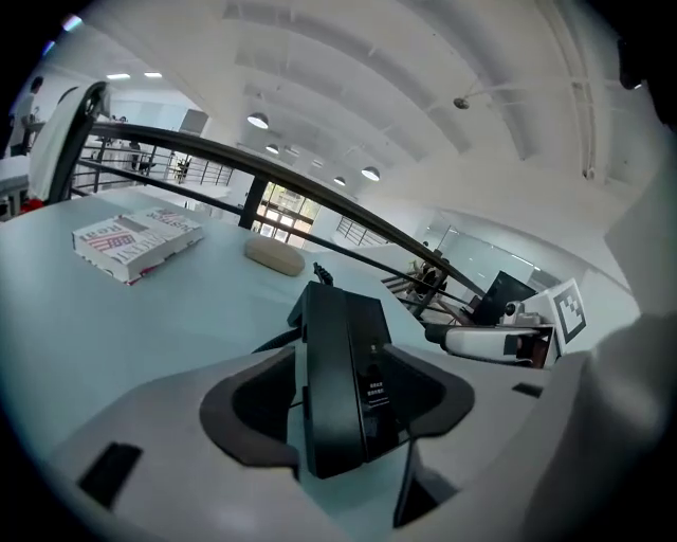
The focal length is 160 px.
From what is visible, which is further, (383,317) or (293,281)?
(293,281)

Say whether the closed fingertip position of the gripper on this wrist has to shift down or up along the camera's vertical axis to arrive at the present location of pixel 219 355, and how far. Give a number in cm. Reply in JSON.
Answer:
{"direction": "down", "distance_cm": 4.7}

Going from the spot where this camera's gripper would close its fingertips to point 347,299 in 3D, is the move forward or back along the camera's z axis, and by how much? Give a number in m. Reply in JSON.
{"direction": "forward", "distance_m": 0.095}

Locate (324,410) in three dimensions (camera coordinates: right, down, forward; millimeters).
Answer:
(-13, 116, 108)

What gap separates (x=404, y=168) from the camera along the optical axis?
4.59 meters

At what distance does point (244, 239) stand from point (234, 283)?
24.2 centimetres

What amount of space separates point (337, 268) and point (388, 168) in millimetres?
5924

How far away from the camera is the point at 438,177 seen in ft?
11.47

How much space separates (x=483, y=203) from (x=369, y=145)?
11.946 feet

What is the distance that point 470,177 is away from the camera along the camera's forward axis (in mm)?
2723

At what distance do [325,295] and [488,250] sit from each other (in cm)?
556.2

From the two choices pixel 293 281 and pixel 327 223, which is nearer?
pixel 293 281

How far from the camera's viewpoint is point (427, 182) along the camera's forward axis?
12.492ft

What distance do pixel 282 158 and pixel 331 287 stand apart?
738.4 cm

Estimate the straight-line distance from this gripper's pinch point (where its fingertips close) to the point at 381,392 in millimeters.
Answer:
96

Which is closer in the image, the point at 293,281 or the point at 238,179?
the point at 293,281

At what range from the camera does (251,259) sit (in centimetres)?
37.4

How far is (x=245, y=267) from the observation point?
33.6cm

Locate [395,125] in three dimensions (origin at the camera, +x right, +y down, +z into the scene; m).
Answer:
(1.347, -3.568, 3.027)

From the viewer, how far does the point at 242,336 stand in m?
0.19

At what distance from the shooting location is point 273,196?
21.785ft

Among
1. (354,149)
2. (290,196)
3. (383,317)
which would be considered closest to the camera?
(383,317)

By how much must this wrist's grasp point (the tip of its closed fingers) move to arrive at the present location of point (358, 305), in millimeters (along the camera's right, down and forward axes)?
(16, -7, 100)

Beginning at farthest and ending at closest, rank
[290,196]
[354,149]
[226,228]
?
[290,196] > [354,149] > [226,228]

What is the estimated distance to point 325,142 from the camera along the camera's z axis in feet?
15.57

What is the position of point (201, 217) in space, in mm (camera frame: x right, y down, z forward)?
(-482, -184, 440)

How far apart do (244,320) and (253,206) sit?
578 millimetres
